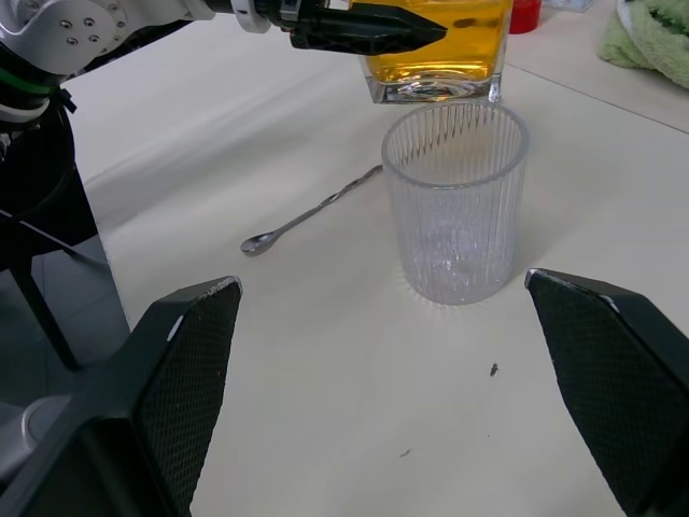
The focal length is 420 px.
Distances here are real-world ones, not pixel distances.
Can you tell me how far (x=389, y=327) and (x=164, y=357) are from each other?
7.83 inches

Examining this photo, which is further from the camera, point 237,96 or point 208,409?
point 237,96

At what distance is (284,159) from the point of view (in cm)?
37.6

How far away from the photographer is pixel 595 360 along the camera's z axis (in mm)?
77

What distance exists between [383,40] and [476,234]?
0.426 ft

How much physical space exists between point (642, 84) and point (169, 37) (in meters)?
0.589

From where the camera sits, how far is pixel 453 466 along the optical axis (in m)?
0.198

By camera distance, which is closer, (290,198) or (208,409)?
(208,409)

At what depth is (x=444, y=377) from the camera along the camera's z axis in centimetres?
22.7

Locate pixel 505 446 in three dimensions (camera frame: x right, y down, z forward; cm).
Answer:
(7.5, 9.0, 19.8)

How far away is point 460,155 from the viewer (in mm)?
241

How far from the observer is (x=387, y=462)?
8.05 inches

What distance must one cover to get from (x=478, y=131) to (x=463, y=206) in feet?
0.188

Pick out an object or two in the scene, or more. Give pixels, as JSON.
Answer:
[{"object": "glass", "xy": [454, 214]}]

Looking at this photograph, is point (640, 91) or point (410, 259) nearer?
point (410, 259)

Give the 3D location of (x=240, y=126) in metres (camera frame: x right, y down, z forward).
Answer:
(-0.105, -0.129, 0.426)

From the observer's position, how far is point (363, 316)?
261 millimetres

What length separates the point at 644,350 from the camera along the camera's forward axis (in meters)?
0.065
